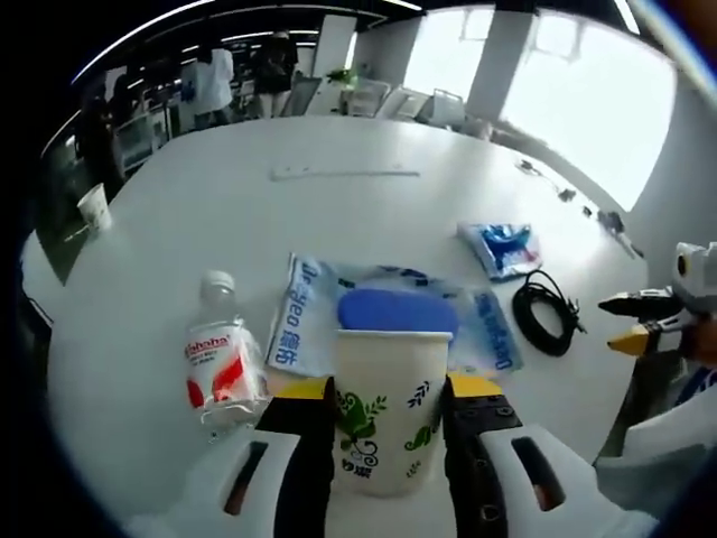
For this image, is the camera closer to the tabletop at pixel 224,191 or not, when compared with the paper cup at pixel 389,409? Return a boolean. False
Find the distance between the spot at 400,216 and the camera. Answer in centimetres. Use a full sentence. The camera sees the spot at 400,216 at a depth of 33.4 centimetres.
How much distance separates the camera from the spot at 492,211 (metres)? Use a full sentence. The spot at 492,211 lies at roughly 0.424 metres from the camera.
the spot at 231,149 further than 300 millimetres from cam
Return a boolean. True
